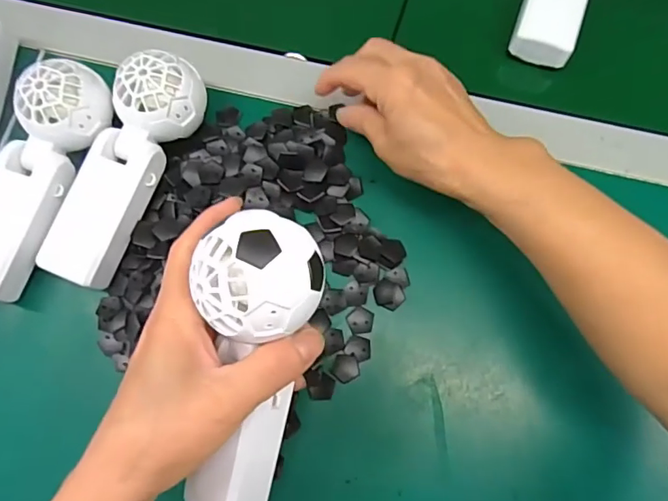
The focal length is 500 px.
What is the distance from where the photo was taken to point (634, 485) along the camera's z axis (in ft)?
1.031

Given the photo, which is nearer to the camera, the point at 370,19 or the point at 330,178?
the point at 330,178

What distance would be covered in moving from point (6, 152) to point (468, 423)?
367mm

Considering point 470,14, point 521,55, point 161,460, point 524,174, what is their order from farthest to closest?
point 470,14 > point 521,55 > point 524,174 > point 161,460

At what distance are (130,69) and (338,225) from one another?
0.176 m

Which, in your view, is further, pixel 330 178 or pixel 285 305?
pixel 330 178

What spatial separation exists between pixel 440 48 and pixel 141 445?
0.552 meters

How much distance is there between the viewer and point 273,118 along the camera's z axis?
387 mm

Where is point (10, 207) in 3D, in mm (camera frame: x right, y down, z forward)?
(-219, -29, 340)

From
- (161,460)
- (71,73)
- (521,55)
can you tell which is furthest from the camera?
(521,55)

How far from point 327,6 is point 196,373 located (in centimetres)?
52.4

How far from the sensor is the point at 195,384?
225 millimetres

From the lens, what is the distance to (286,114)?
0.388 meters

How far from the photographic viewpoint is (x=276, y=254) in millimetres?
220

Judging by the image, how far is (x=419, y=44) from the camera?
60.4cm

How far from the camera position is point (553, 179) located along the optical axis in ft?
0.893

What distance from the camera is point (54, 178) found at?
347 mm

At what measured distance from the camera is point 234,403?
223 mm

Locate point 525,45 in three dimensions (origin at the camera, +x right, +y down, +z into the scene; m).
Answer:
(0.150, -0.160, 0.392)

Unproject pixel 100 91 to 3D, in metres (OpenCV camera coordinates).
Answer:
(-0.165, -0.113, 0.355)

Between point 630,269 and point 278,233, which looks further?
point 630,269

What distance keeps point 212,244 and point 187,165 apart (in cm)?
16.2

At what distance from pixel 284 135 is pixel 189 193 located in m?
0.083
